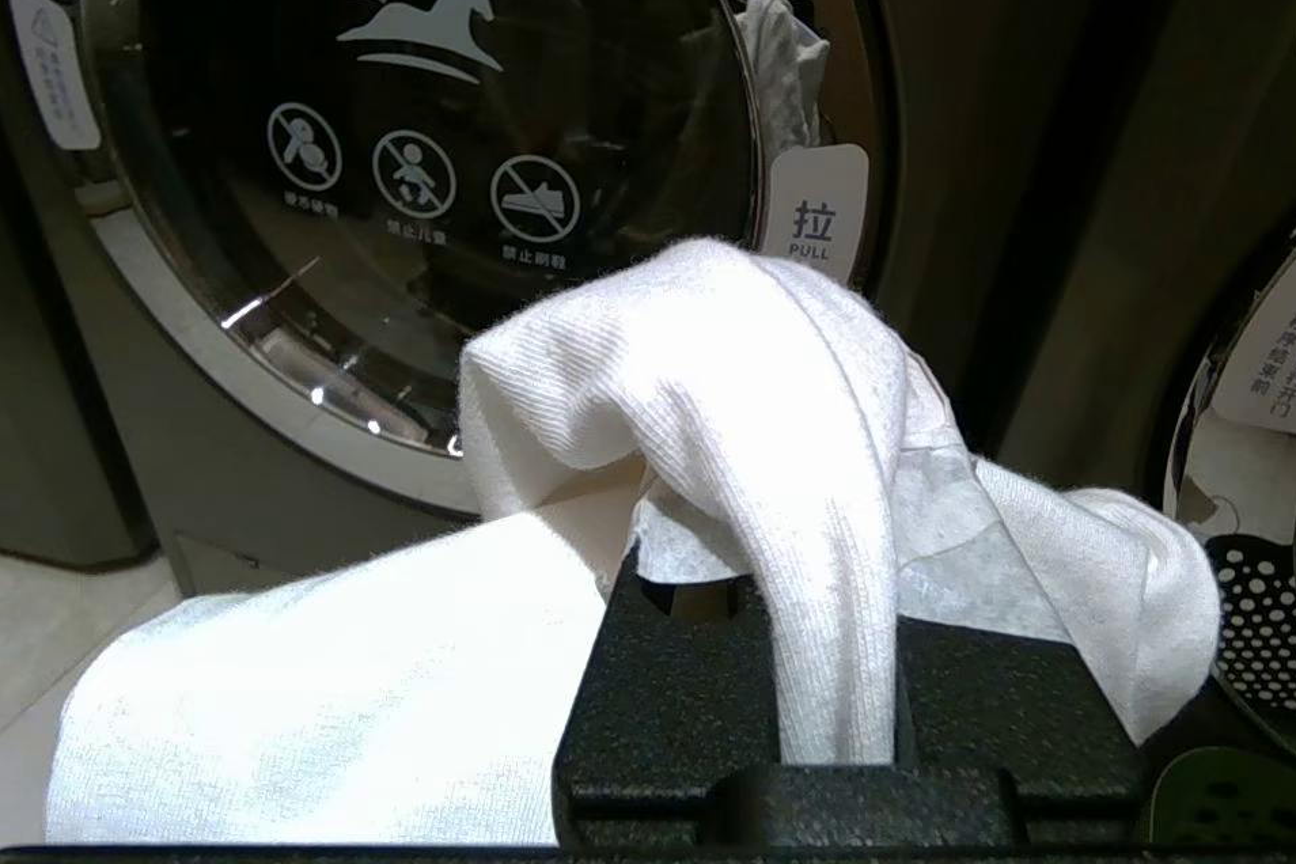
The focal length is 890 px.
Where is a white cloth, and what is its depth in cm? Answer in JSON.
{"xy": [785, 46], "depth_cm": 42.5}
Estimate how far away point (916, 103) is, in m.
0.428
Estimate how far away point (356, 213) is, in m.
0.541
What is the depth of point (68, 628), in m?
0.857
